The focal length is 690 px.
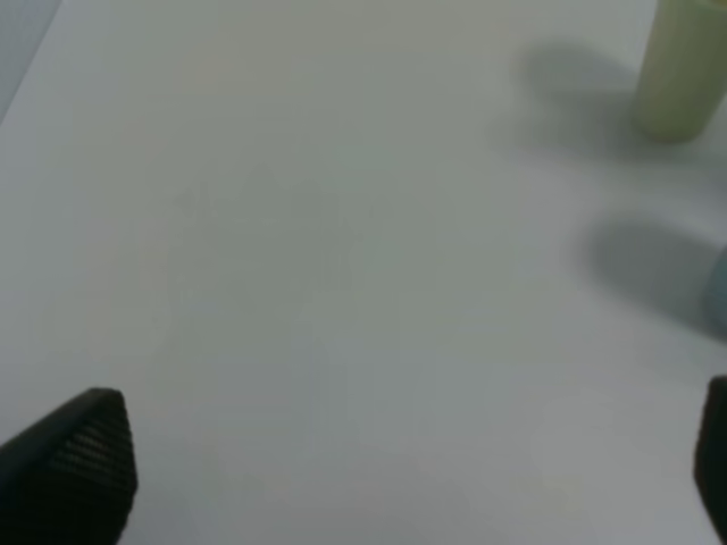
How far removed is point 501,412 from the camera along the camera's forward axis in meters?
0.33

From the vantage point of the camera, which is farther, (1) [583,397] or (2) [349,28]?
(2) [349,28]

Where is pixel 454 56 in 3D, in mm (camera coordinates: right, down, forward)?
(67, -154, 504)

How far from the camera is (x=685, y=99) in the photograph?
401 mm

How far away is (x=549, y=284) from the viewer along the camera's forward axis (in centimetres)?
37.9

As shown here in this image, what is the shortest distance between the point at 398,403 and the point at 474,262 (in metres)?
0.10

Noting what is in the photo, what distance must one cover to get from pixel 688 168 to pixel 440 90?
16.8cm

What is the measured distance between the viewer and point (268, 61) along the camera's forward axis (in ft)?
1.67

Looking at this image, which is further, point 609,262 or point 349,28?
point 349,28

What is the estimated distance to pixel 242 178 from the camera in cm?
43.9

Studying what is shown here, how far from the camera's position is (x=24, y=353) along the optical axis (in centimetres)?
36.2

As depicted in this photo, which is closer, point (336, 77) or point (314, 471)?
point (314, 471)

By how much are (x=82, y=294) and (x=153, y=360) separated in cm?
6.5

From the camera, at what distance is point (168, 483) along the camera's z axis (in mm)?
316

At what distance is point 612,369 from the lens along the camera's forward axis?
1.137ft

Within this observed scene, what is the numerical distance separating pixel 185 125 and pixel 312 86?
3.64 inches

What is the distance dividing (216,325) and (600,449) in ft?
0.66

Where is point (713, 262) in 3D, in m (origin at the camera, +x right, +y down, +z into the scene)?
(0.194, -0.003, 0.385)

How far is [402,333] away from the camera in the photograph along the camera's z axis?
364 mm

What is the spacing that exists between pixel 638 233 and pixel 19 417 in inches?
13.52

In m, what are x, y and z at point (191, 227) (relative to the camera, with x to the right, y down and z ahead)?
(-0.102, -0.025, 0.415)
